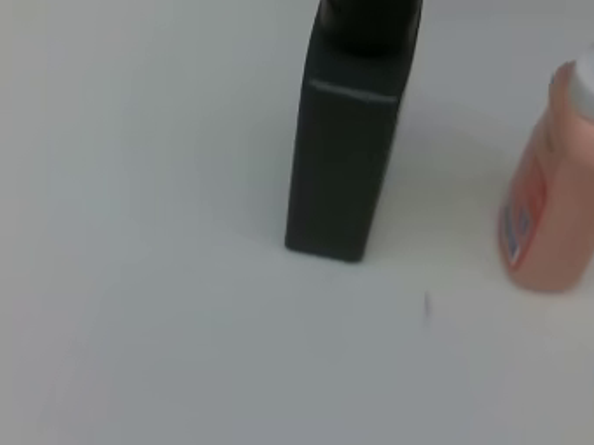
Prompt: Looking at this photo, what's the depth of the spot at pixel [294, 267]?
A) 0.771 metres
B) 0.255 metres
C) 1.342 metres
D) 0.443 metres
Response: D)

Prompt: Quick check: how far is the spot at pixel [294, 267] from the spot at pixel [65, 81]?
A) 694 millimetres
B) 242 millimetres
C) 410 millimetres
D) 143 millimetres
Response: D)

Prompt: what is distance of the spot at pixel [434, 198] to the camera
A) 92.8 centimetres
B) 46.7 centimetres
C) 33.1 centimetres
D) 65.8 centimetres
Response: B)

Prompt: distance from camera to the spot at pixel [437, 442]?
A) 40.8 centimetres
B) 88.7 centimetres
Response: A)

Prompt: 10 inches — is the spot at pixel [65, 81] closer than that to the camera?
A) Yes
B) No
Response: B)

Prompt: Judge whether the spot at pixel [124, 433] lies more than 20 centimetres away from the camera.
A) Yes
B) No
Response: A)

